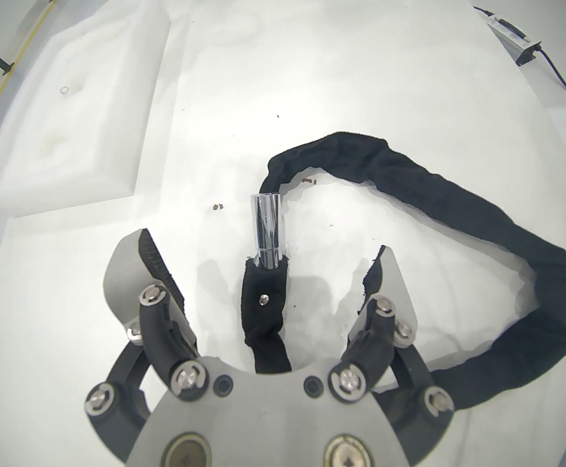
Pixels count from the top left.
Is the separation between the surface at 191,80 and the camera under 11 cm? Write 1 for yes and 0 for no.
0

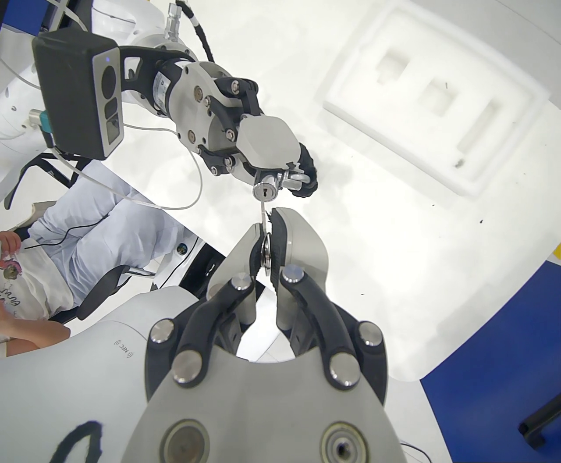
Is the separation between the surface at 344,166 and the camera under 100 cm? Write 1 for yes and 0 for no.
1

